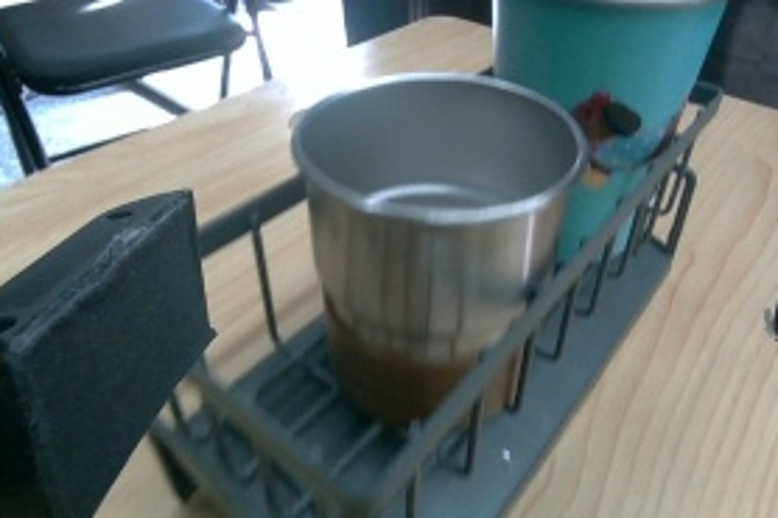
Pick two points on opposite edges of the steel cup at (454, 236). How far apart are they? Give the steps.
Physical size ≈ 6.4 cm
Edge pixels: (318, 266), (562, 214)
Apparent size = √((562 - 318)² + (266 - 214)²) = 249 px
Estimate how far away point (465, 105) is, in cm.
19.5
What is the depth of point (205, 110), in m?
0.448
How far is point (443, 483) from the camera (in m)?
0.198
